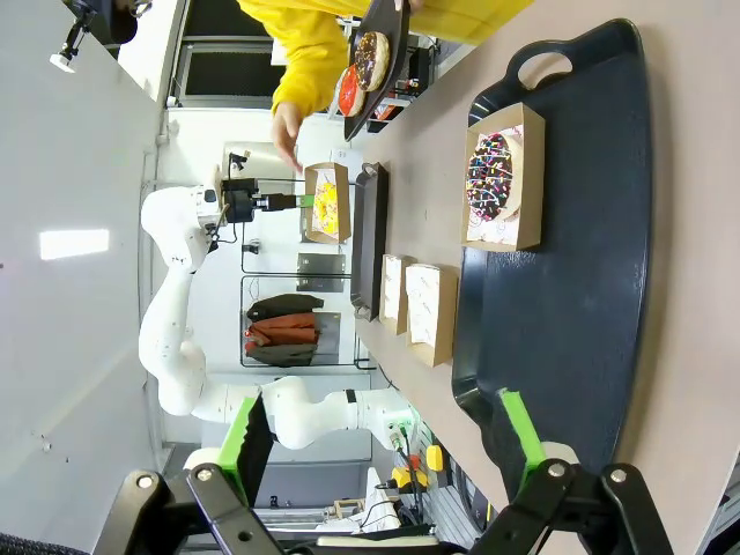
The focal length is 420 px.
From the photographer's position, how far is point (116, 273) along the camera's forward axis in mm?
3178

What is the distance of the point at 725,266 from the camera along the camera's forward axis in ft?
0.62

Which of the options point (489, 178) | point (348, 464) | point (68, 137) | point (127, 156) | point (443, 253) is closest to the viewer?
point (489, 178)

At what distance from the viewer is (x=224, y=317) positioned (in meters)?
4.30

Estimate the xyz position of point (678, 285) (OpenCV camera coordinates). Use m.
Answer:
(0.207, -0.002, 0.229)

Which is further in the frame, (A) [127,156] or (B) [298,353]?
(B) [298,353]

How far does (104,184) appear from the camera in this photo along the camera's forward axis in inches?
111.30

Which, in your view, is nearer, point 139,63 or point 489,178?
point 489,178

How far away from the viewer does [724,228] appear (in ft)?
0.62

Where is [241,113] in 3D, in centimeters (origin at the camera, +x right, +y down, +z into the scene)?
(-139.3, -186.8, 410.5)

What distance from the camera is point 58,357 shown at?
2227 mm

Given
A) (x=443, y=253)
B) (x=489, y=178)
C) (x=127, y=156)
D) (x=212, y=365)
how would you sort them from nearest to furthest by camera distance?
1. (x=489, y=178)
2. (x=443, y=253)
3. (x=127, y=156)
4. (x=212, y=365)

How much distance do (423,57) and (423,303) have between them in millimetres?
2988

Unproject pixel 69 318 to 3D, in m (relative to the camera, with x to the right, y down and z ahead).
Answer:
(-2.112, 0.218, 2.412)

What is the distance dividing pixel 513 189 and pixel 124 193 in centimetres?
376.2

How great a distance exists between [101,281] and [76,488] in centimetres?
164.4

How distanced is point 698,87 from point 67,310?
10.518 feet

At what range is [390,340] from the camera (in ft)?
3.01

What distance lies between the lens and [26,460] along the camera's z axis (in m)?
1.71

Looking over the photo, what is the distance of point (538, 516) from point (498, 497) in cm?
44.4

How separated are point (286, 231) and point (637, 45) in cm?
426.7

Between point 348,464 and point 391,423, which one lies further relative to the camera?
point 348,464

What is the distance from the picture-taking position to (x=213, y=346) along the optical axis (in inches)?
169.61
